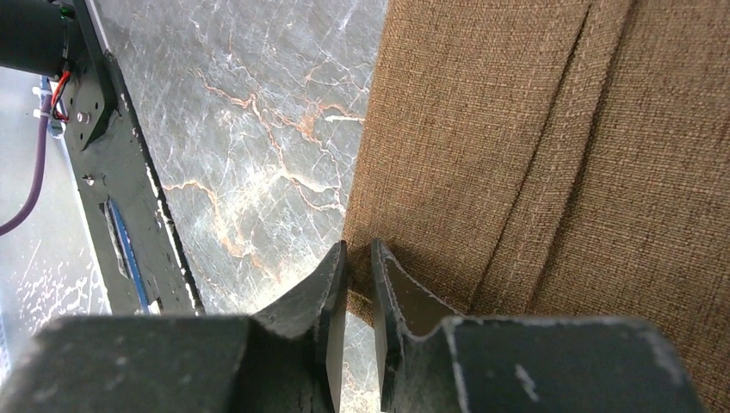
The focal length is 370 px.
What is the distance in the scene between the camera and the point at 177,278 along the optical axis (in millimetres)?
256

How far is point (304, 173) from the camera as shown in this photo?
0.606ft

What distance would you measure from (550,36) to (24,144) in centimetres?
57.6

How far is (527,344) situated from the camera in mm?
33

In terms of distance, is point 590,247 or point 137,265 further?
point 137,265

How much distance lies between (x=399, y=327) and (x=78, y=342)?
50 mm

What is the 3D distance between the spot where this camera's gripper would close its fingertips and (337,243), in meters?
0.012

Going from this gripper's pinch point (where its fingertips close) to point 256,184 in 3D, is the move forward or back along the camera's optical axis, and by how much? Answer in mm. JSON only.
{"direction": "forward", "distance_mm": 57}

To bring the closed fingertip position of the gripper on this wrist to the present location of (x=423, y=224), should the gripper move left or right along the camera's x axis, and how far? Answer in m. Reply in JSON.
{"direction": "right", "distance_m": 0.024}

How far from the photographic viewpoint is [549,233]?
115 millimetres

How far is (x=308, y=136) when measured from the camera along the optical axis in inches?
7.18

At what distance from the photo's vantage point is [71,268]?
36.4cm

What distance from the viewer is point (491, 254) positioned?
0.412 ft

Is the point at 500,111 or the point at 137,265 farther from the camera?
the point at 137,265

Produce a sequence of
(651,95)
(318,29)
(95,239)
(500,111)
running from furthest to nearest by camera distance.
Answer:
(95,239)
(318,29)
(500,111)
(651,95)

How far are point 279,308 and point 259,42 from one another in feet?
0.549

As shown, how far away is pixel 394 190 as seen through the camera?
144 mm

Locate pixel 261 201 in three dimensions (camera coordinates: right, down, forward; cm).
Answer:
(-5.6, -0.3, 20.4)

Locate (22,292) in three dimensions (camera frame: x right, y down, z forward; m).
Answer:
(-0.427, 0.107, 0.463)

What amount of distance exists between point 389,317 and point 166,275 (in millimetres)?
237

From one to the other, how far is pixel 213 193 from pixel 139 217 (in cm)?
9.9

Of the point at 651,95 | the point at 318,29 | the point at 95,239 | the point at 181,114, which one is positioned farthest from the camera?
the point at 95,239

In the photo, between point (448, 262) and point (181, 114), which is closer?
point (448, 262)

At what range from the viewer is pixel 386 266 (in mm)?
114

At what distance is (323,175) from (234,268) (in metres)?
0.087

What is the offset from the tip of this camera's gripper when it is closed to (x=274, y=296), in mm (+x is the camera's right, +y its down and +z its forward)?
(-46, 31, 50)

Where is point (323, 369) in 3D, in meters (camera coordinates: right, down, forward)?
(-0.007, 0.029, 0.067)
